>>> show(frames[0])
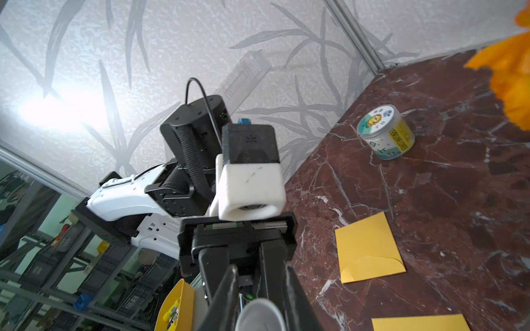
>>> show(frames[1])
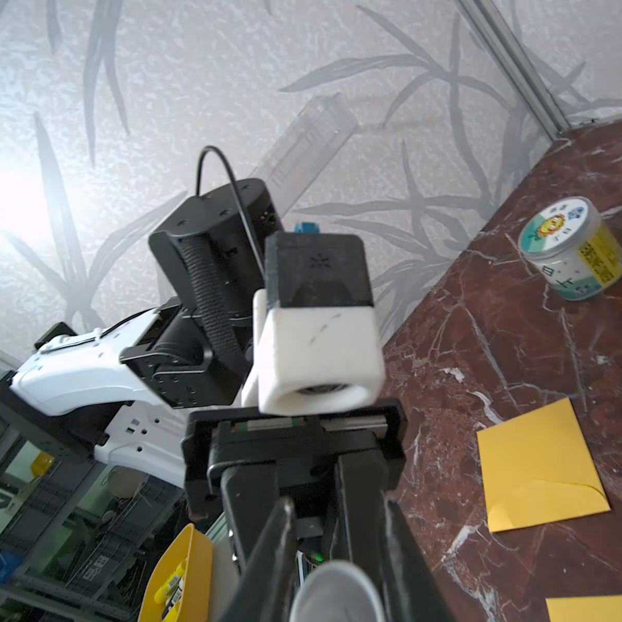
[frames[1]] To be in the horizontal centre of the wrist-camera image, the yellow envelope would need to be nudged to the left.
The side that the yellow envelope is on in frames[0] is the right.
